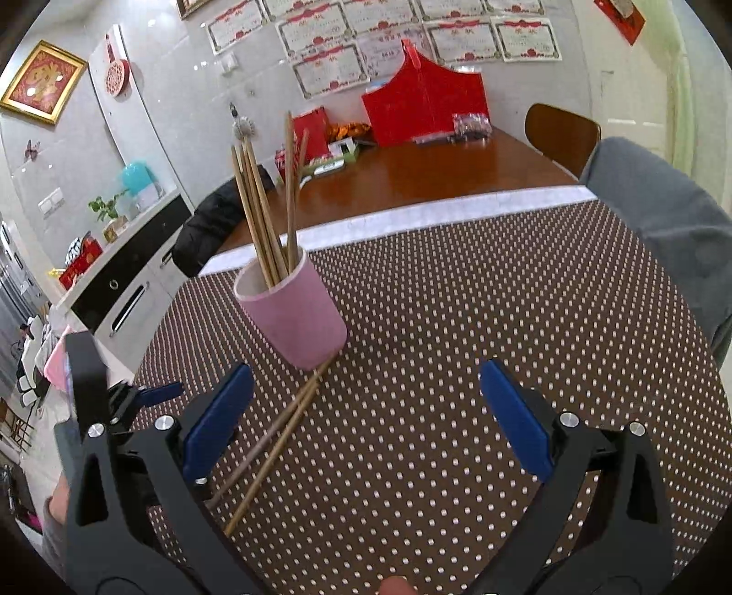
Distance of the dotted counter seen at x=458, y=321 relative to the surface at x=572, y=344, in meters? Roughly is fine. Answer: Around 0.12 meters, point to point.
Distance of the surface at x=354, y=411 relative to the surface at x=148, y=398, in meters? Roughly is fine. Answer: Around 0.21 meters, point to point.
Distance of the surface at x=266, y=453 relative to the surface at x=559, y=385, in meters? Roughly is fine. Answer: Around 0.27 meters, point to point.
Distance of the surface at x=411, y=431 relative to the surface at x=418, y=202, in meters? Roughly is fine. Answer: Around 0.40 meters, point to point.
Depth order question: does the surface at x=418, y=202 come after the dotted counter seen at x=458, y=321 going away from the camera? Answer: Yes.
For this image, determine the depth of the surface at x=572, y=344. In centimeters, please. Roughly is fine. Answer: I'd estimate 20 centimeters.
